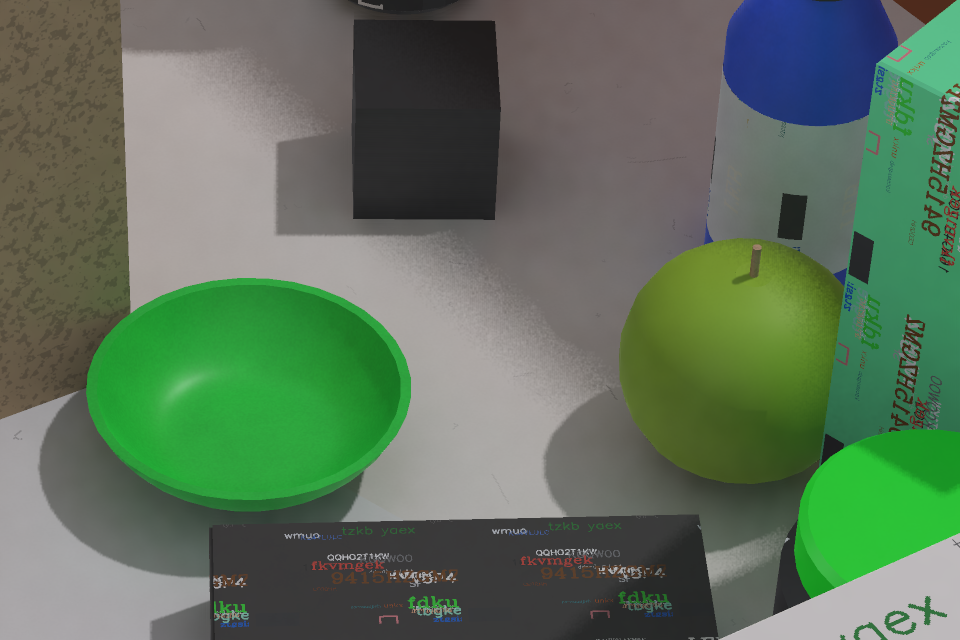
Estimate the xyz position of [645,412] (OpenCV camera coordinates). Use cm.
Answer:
(4.6, 2.6, 101.8)

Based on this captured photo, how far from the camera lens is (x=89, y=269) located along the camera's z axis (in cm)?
103.2

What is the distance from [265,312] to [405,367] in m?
0.051

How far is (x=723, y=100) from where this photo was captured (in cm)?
106.7

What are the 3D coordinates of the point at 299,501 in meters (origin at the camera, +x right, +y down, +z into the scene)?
(-0.050, 0.050, 1.005)

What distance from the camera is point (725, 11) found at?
120.9 centimetres

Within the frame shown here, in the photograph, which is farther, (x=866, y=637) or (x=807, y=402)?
(x=807, y=402)

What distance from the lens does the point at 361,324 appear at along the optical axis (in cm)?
105.2

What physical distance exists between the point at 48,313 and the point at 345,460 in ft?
0.309

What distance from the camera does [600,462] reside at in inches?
41.23

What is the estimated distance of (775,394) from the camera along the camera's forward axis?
3.280 feet

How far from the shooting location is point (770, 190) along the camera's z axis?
106.7 cm

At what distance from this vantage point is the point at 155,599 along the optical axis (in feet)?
3.278

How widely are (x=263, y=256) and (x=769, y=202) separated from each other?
0.157 m

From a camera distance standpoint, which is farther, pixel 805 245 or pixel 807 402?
pixel 805 245

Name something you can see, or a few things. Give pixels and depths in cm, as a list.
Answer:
- bowl (248, 392): 105.6 cm

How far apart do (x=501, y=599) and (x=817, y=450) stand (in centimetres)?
11.0
